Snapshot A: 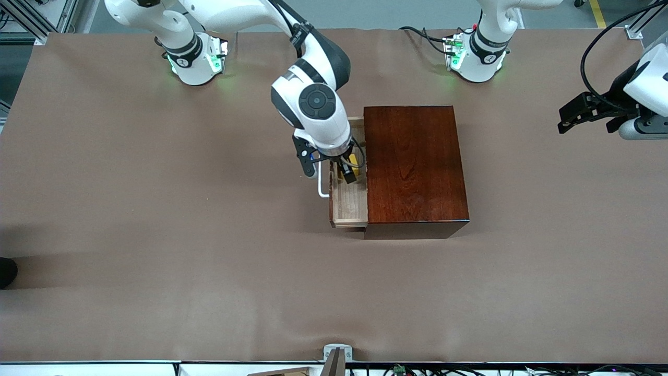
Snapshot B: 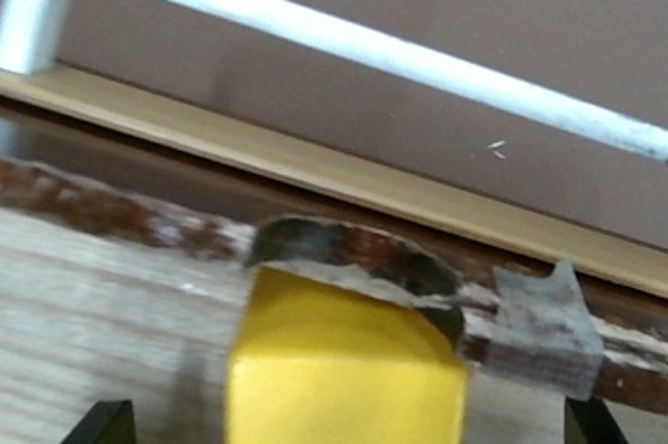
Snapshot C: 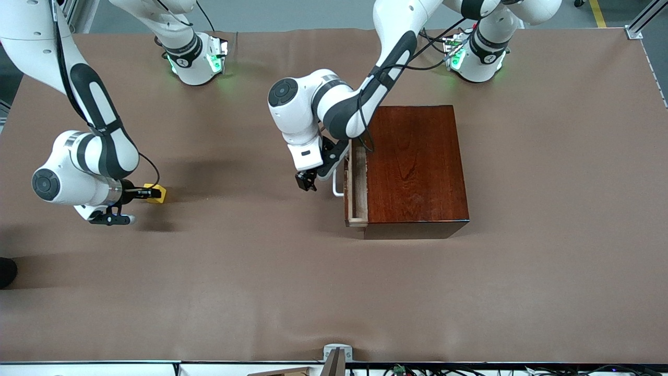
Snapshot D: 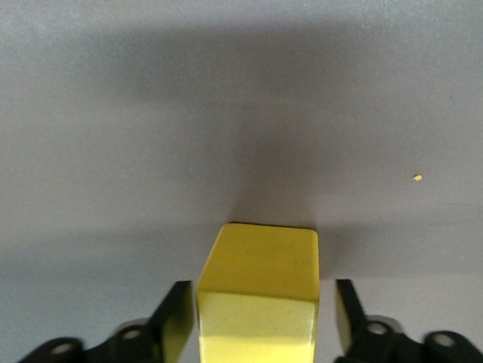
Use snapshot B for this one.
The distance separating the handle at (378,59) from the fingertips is 7.9 centimetres.
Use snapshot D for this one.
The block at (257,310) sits 2.8 centimetres from the gripper's fingertips.
